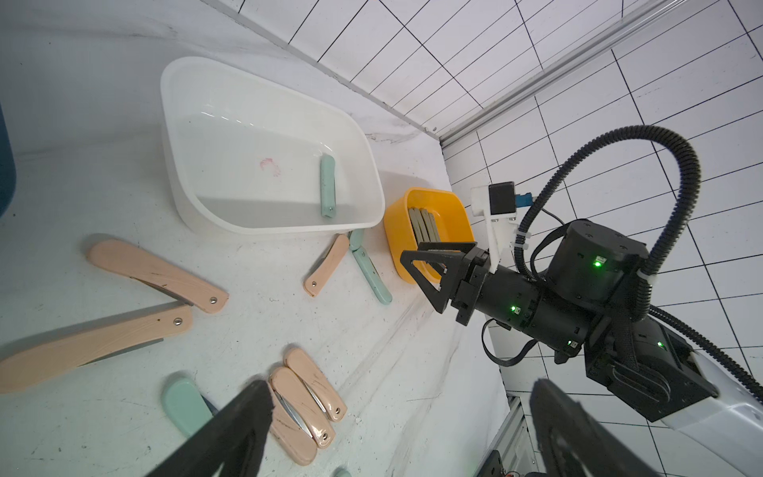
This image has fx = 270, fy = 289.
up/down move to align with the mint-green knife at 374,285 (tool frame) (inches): 6.3 down
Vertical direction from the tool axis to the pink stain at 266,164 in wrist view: up
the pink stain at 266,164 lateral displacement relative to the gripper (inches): 6.3 left
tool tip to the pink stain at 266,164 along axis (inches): 10.8
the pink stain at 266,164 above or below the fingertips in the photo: above
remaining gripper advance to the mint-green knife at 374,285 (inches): 11.0
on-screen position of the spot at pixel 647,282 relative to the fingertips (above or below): above
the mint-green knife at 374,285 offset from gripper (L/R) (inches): 1.2 left
